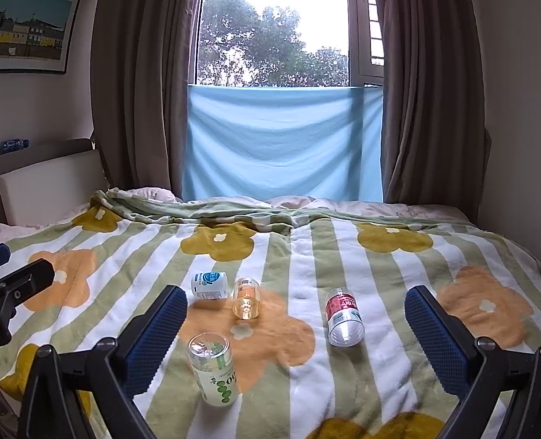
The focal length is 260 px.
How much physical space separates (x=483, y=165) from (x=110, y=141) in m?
1.98

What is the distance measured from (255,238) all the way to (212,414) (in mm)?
568

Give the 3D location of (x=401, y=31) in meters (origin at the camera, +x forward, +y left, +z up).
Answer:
(0.863, -0.596, 0.896)

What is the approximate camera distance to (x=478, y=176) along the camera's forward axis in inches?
41.37

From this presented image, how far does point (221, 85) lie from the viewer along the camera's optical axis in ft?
3.94

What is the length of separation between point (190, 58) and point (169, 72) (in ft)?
0.45

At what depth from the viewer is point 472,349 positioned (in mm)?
57

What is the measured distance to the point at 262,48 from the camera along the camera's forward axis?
112.2 centimetres

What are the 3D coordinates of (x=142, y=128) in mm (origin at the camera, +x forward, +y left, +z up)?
(1068, 619, 427)

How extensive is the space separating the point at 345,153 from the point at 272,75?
57.2 cm

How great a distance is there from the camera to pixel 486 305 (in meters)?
0.41

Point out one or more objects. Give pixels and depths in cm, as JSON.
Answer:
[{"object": "blanket", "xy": [378, 263], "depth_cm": 62.7}]

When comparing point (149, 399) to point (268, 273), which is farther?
point (268, 273)

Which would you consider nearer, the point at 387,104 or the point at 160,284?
the point at 160,284

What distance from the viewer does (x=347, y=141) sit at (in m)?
1.29

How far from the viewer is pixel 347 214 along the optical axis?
965 mm

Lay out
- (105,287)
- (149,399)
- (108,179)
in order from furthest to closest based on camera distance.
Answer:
(108,179), (105,287), (149,399)

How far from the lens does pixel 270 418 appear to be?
11.04 inches
